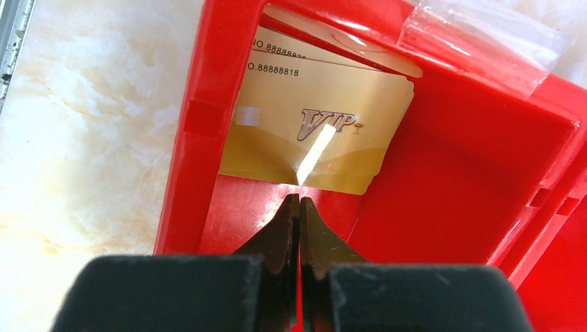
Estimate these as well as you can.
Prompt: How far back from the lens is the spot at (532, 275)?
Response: 19.7 centimeters.

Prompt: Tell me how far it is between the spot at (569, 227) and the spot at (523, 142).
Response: 12.8 centimeters.

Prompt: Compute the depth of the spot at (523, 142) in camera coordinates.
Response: 10.3 centimeters.

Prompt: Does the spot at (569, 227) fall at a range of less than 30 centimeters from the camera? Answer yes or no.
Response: Yes.

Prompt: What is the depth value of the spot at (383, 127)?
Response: 15.3 centimeters.

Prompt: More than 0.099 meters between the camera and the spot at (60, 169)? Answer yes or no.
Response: Yes.

